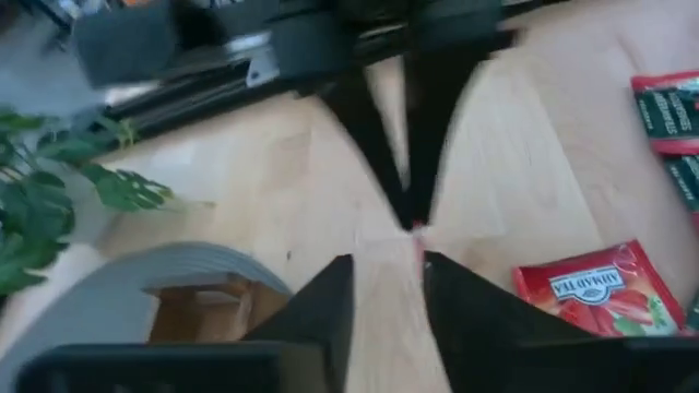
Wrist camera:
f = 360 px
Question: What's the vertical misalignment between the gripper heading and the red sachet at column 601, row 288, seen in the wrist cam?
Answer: Down: 0.045 metres.

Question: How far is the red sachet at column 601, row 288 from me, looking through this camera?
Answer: Around 0.174 metres.

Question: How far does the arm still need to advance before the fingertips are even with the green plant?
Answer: Around 0.202 metres.

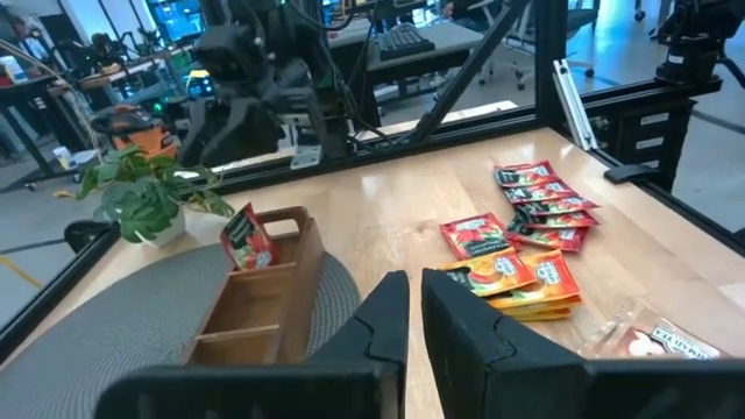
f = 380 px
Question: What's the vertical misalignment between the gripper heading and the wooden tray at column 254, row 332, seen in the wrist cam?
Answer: Down: 0.130 metres.

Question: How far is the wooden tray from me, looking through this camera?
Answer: Around 0.291 metres.

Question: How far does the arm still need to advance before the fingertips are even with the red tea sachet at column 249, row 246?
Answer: Around 0.262 metres.

